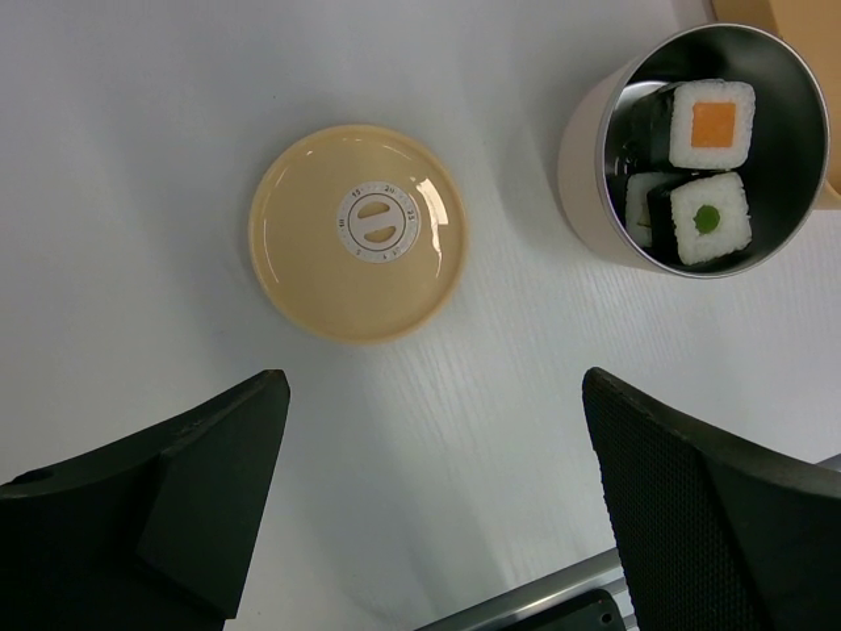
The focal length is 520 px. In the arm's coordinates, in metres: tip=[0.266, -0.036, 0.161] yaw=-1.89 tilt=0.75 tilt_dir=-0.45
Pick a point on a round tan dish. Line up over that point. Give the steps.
Round tan dish: at (358, 230)
Spot straight below the gripper: (405, 320)
Gap right in the picture ≈ -0.025 m
Gap up in the picture ≈ 0.049 m
Picture right, in the arm's axes = (cos(yaw), sin(yaw)) = (cos(-1.89), sin(-1.89)) = (-0.314, -0.949)
Picture up, in the arm's axes = (-sin(yaw), cos(yaw)) = (0.949, -0.314)
Move = gap right · picture right + gap up · picture up = -0.025 · (-0.314, -0.949) + 0.049 · (0.949, -0.314) = (0.054, 0.008) m
New position = tip + move = (0.266, -0.036) + (0.054, 0.008) = (0.320, -0.028) m
Length of the move = √(0.054² + 0.008²) = 0.055 m
Lined up before moving (within 0.02 m)? 0.055 ≥ 0.02, so no
